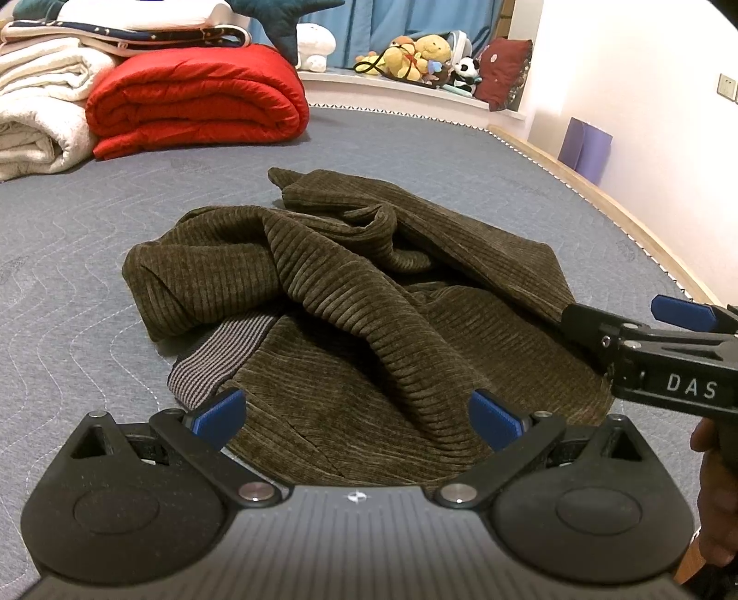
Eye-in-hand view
Tell me if the spot at pixel (406, 539) is farther away than the spot at pixel (230, 36). True or false?
false
How far does the spot at pixel (243, 71) lie from the point of view of this shot? Tell me briefly.
It's roughly 595mm from the lens.
How far off is the spot at pixel (324, 27) from whoever took this picture? Tell me briefly.
About 1396mm.
What's the depth to the spot at pixel (643, 289)? Tell me briefly.
Roughly 507mm.
Estimate how far from the lens the spot at pixel (441, 75) is. Tell me briefly.
I'd say 1275mm.
What is the distance between the camera and the spot at pixel (526, 447)? Tell me briefly.
I'd say 75mm.
If you stretched a string from the spot at pixel (230, 36) straight to the spot at pixel (324, 27), how long would it be? Tell me briefly.
Looks like 1137mm.
